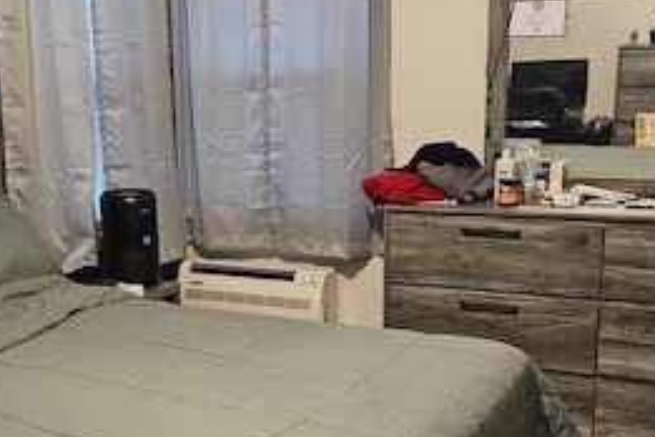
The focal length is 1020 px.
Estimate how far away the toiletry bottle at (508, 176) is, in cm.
372.5
